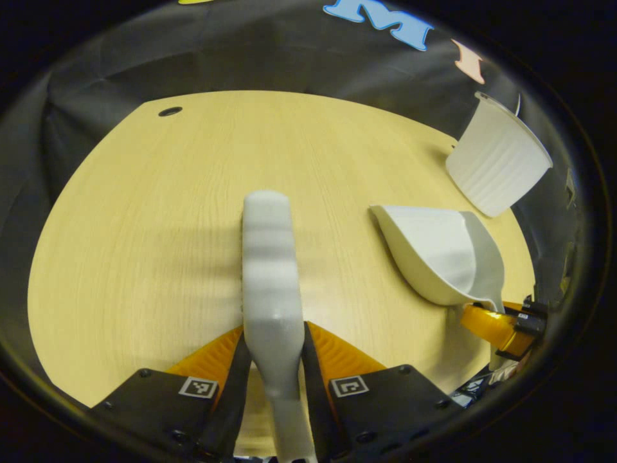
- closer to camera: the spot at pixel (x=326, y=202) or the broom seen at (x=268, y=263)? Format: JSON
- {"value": "broom seen at (x=268, y=263)"}
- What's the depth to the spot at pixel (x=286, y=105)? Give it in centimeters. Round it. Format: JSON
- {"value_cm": 39}
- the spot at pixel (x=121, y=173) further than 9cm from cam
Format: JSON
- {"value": true}
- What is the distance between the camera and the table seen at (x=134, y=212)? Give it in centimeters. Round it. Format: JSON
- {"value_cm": 17}
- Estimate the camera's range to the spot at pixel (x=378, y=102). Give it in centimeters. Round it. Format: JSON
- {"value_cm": 51}
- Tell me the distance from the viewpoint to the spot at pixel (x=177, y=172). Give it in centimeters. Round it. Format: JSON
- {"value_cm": 22}
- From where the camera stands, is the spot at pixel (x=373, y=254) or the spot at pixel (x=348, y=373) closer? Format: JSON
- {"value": "spot at pixel (x=348, y=373)"}
